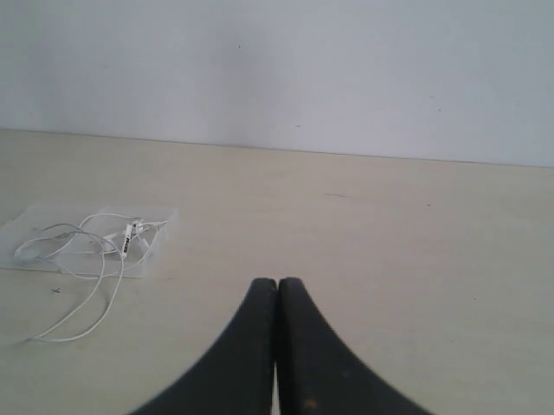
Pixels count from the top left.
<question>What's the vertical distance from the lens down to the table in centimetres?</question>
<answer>Approx. 28.6 centimetres</answer>
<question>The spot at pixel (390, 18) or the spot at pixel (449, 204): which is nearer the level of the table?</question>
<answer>The spot at pixel (449, 204)</answer>
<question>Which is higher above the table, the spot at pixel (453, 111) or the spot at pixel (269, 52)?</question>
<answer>The spot at pixel (269, 52)</answer>
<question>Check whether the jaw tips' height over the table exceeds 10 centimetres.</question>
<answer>Yes</answer>
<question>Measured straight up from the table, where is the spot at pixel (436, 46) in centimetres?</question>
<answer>Approx. 17.2 centimetres</answer>
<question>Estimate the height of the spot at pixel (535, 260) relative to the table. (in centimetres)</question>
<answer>Approx. 0.0 centimetres</answer>
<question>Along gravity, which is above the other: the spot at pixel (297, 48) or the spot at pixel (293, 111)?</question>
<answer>The spot at pixel (297, 48)</answer>
